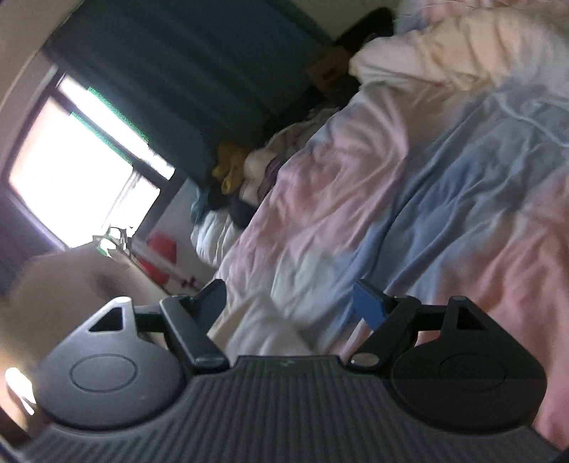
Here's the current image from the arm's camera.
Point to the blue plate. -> Not in frame.
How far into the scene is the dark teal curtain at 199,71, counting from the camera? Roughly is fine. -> 1.4m.
